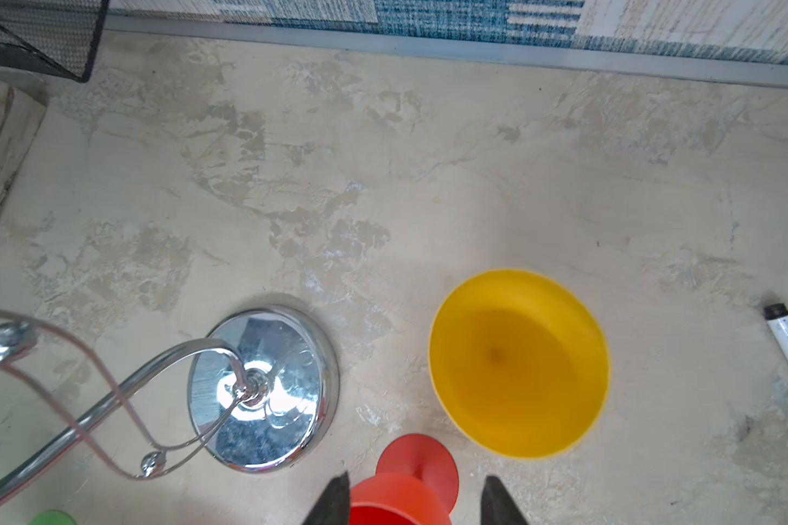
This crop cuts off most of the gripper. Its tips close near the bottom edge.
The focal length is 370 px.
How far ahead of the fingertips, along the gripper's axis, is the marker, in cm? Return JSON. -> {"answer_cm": 19.3}
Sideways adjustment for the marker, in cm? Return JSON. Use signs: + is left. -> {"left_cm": -29.4}
